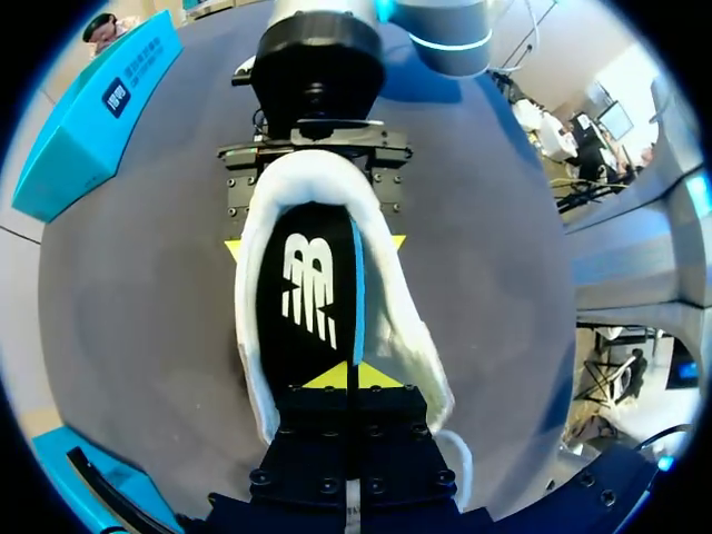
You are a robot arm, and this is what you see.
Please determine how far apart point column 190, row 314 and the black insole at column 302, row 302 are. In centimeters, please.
14.0 cm
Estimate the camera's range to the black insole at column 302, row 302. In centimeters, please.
10.9 cm
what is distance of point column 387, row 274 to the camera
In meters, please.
0.110 m
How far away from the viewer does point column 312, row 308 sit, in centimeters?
10.9 cm
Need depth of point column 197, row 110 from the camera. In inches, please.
7.9 in
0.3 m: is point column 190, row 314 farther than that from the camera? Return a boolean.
false
